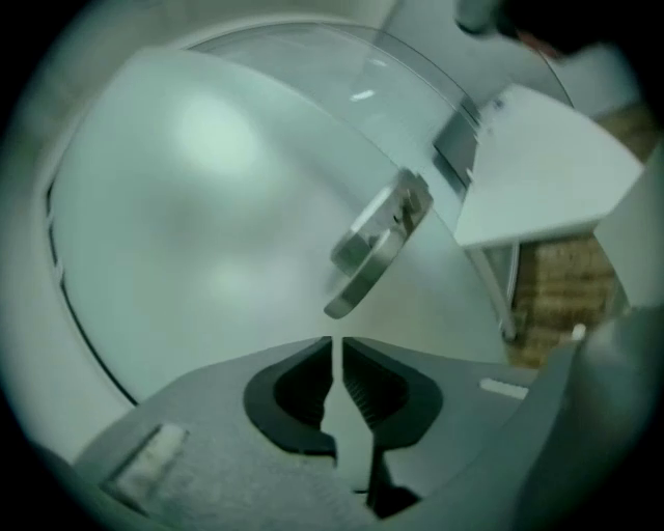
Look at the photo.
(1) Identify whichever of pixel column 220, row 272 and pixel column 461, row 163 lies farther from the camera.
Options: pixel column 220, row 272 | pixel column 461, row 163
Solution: pixel column 461, row 163
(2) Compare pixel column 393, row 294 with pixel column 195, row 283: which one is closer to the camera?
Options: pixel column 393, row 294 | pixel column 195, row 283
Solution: pixel column 195, row 283
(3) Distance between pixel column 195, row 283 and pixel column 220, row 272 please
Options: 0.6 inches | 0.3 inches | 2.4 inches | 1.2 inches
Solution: 2.4 inches
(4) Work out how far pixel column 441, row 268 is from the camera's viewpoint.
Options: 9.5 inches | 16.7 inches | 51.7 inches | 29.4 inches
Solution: 16.7 inches
